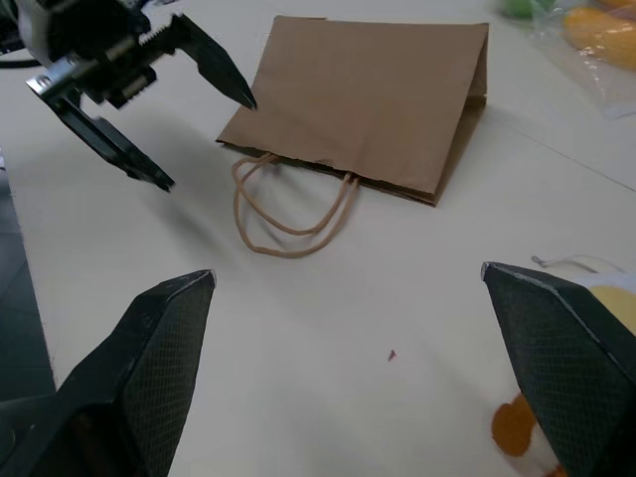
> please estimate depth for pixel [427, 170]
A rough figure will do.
approximately 0.29m
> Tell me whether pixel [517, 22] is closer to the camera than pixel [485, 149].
no
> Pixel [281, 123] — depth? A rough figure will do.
approximately 0.34m
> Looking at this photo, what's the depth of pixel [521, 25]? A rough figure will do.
approximately 0.43m
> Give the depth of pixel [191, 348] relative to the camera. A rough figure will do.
approximately 0.08m
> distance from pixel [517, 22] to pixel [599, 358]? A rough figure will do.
approximately 0.49m
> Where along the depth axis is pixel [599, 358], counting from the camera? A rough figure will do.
approximately 0.06m
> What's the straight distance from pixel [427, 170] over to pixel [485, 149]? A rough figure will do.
approximately 0.06m
